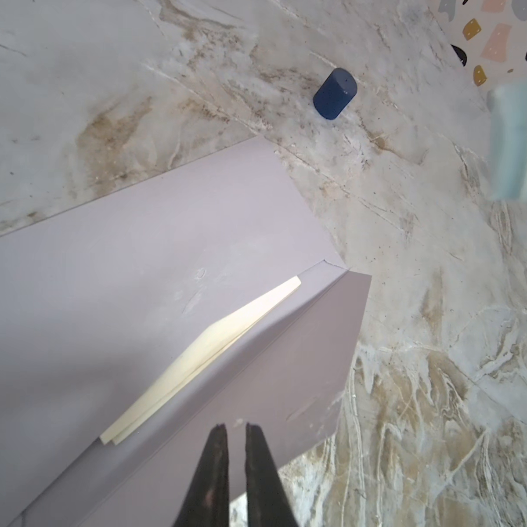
Moving the envelope only sideways to close the gap with the small dark blue cap at column 337, row 90, does it go right or left?
right
Cutting the photo along a vertical line between the small dark blue cap at column 337, row 90 and the envelope, which half, left or right, would the small dark blue cap at column 337, row 90 end up in?
right
Suppose a depth sensor read the small dark blue cap at column 337, row 90 as exactly as far away as the envelope, and the reading for the envelope was accurate. Was the reading for the small dark blue cap at column 337, row 90 too low or too high?
too low
Would an on-camera flash light the envelope less strongly than the small dark blue cap at column 337, row 90?
no
